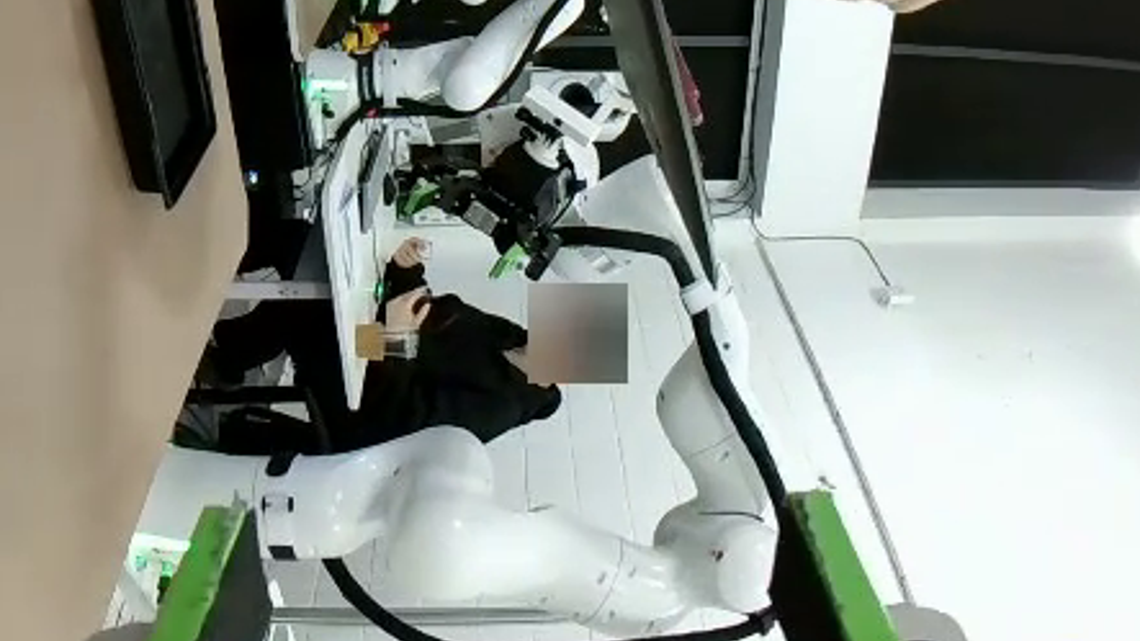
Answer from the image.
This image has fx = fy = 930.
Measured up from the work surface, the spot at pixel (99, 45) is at 0.0 centimeters.
